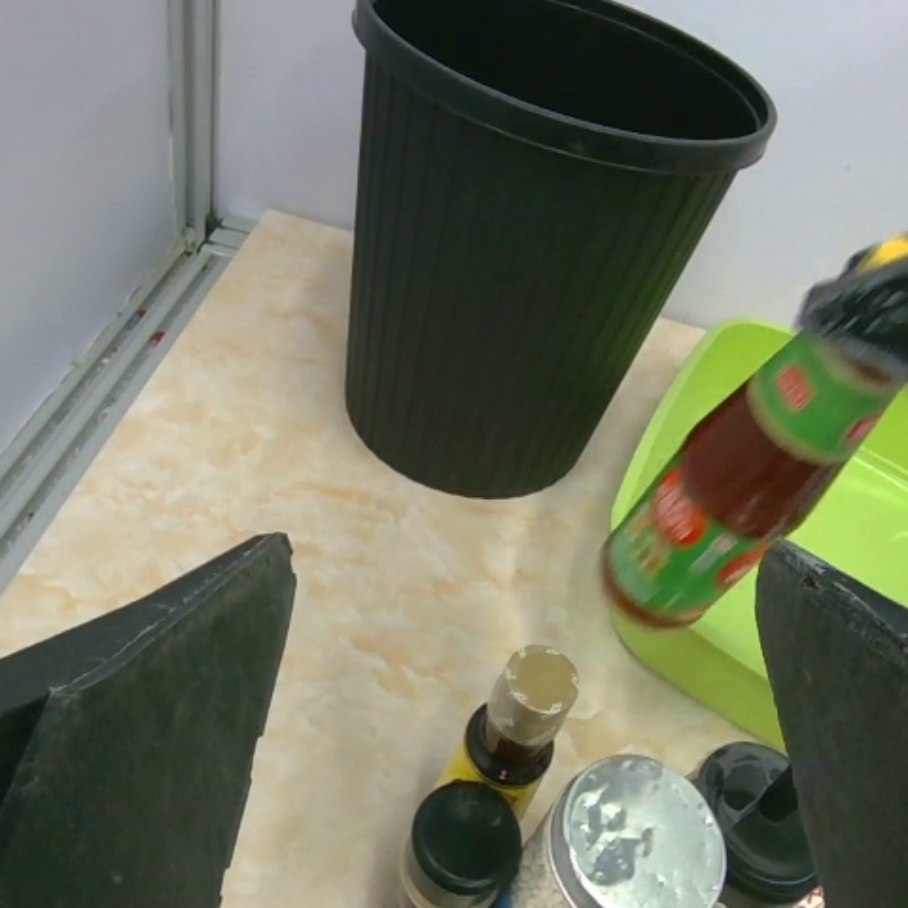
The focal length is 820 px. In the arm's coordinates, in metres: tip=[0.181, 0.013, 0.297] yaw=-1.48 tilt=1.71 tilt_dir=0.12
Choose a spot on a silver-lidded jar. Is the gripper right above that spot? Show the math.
Silver-lidded jar: at (632, 833)
Spot straight below the gripper: below the image
Gap right in the image ≈ 0.075 m
Gap up in the image ≈ 0.016 m
Image right, in the arm's axes = (cos(yaw), sin(yaw)) = (cos(-1.48), sin(-1.48)) = (0.091, -0.996)
Image up, in the arm's axes = (-sin(yaw), cos(yaw)) = (0.996, 0.091)
Move = gap right × image right + gap up × image up = 0.075 × (0.091, -0.996) + 0.016 × (0.996, 0.091) = (0.023, -0.073) m
Goal = tip + move = (0.181, 0.013) + (0.023, -0.073) = (0.204, -0.060) m
Distance to move = √(0.023² + (-0.073)²) = 0.077 m
Lined up (within 0.02 m)? 0.077 ≥ 0.02, so no
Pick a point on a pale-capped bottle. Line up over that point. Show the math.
Pale-capped bottle: at (530, 693)
Spot straight below the gripper: below the image
Gap right in the image ≈ 0.041 m
Gap up in the image ≈ 0.061 m
Image right, in the arm's axes = (cos(yaw), sin(yaw)) = (cos(-1.48), sin(-1.48)) = (0.091, -0.996)
Image up, in the arm's axes = (-sin(yaw), cos(yaw)) = (0.996, 0.091)
Move = gap right × image right + gap up × image up = 0.041 × (0.091, -0.996) + 0.061 × (0.996, 0.091) = (0.064, -0.035) m
Goal = tip + move = (0.181, 0.013) + (0.064, -0.035) = (0.245, -0.022) m
Distance to move = √(0.064² + (-0.035)²) = 0.073 m
Lined up before the move (within 0.02 m)? 0.073 ≥ 0.02, so no
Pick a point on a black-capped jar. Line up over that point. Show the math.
Black-capped jar: at (464, 833)
Spot straight below the gripper: below the image
Gap right in the image ≈ 0.028 m
Gap up in the image ≈ 0.030 m
Image right, in the arm's axes = (cos(yaw), sin(yaw)) = (cos(-1.48), sin(-1.48)) = (0.091, -0.996)
Image up, in the arm's axes = (-sin(yaw), cos(yaw)) = (0.996, 0.091)
Move = gap right × image right + gap up × image up = 0.028 × (0.091, -0.996) + 0.030 × (0.996, 0.091) = (0.032, -0.025) m
Goal = tip + move = (0.181, 0.013) + (0.032, -0.025) = (0.213, -0.012) m
Distance to move = √(0.032² + (-0.025)²) = 0.041 m
Lined up before the move (within 0.02 m)? 0.041 ≥ 0.02, so no
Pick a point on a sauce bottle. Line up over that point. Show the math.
Sauce bottle: at (733, 483)
Spot straight below the gripper: below the image
Gap right in the image ≈ 0.092 m
Gap up in the image ≈ 0.104 m
Image right, in the arm's axes = (cos(yaw), sin(yaw)) = (cos(-1.48), sin(-1.48)) = (0.091, -0.996)
Image up, in the arm's axes = (-sin(yaw), cos(yaw)) = (0.996, 0.091)
Move = gap right × image right + gap up × image up = 0.092 × (0.091, -0.996) + 0.104 × (0.996, 0.091) = (0.112, -0.082) m
Goal = tip + move = (0.181, 0.013) + (0.112, -0.082) = (0.293, -0.069) m
Distance to move = √(0.112² + (-0.082)²) = 0.139 m
Lined up before the move (within 0.02 m)? 0.139 ≥ 0.02, so no
